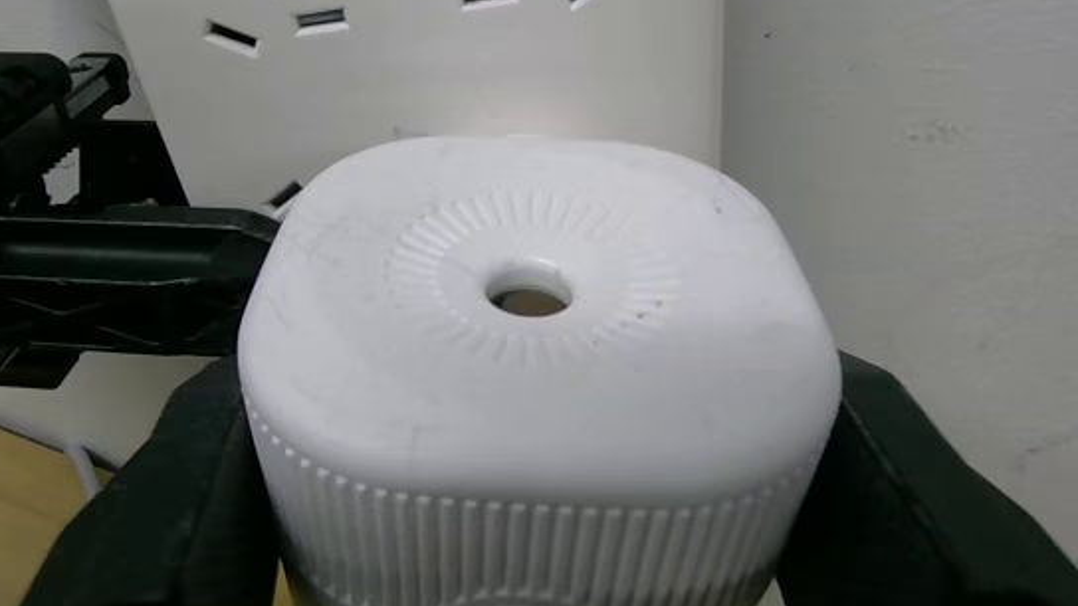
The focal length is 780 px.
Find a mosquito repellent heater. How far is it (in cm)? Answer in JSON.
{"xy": [543, 367], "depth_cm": 6.9}
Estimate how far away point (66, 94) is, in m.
0.151
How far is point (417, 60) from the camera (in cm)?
11.2
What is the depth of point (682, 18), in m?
0.106
